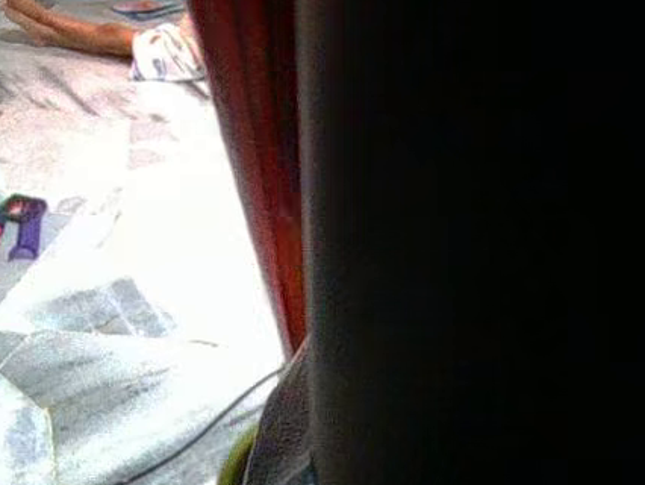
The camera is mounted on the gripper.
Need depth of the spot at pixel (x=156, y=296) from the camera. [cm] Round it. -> 116 centimetres
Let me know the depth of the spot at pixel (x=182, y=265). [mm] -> 1220 millimetres
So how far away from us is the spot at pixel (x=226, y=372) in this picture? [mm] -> 1033 millimetres
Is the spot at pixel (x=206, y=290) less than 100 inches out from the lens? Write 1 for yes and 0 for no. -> 1
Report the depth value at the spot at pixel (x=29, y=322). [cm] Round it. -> 109 centimetres
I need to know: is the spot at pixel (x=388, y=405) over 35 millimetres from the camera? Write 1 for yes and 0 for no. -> 1
